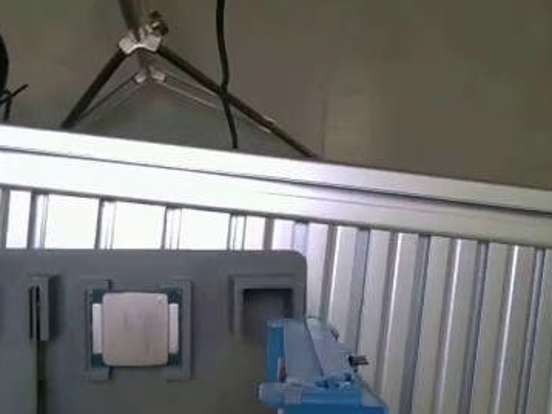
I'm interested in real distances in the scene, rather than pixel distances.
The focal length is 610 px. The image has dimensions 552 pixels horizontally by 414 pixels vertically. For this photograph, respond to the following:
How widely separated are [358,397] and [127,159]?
267 millimetres

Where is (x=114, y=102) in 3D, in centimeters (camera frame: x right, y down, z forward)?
(-28.5, -18.3, 109.6)

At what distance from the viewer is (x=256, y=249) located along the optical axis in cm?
37.1

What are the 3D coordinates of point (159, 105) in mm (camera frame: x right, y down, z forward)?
(-213, -182, 1132)

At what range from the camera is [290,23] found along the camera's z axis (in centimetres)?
122.4

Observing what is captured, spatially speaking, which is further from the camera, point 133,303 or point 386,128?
point 386,128

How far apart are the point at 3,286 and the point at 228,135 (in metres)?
0.834

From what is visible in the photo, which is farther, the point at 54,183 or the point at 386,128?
the point at 386,128

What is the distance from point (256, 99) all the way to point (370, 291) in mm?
860

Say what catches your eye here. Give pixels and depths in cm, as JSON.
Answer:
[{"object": "grey fixture plate", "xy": [3, 394], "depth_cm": 33.9}]

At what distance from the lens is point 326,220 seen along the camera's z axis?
38.3cm

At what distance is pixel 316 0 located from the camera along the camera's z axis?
1.236 meters

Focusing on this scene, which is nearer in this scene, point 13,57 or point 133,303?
point 133,303

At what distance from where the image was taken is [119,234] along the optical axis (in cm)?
36.3

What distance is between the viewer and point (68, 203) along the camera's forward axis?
1.182ft

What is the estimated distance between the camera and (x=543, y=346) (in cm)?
40.0

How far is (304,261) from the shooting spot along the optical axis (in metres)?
0.373

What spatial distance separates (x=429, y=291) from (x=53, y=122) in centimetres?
92.2
